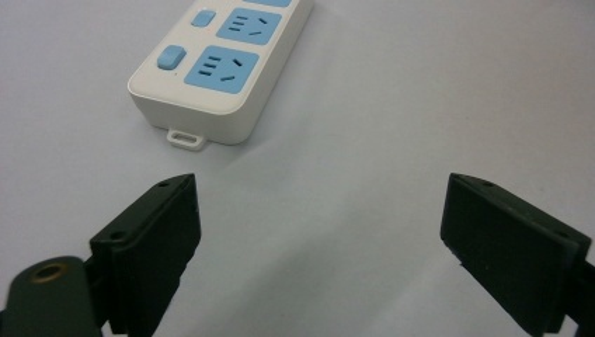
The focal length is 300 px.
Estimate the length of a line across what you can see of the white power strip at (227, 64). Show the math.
Actual span: about 7.4 cm
Edges: (167, 35), (273, 87)
Apparent span = sqrt((273 - 167)^2 + (87 - 35)^2) = 118 px
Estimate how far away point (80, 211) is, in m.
0.16
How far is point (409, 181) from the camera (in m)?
0.17
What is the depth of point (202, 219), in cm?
15.5
